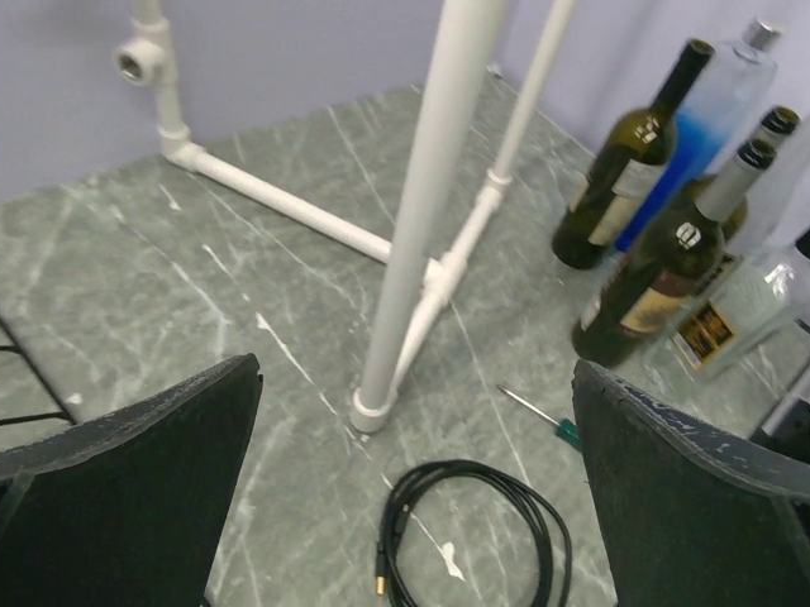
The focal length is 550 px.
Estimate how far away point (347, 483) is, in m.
0.489
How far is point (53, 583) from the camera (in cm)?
7.1
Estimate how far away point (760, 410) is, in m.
0.648
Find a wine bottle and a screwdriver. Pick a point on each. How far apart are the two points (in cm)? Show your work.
Wine bottle: pixel (760, 297), depth ≈ 50.8 cm
Screwdriver: pixel (562, 424), depth ≈ 55.8 cm
Difference in the image plane ≈ 21.6 cm
Depth difference = 55.8 - 50.8 = 5.0 cm
Distance = sqrt(difference in the image plane^2 + depth difference^2) = sqrt(21.6^2 + 5.0^2) = 22.2 cm
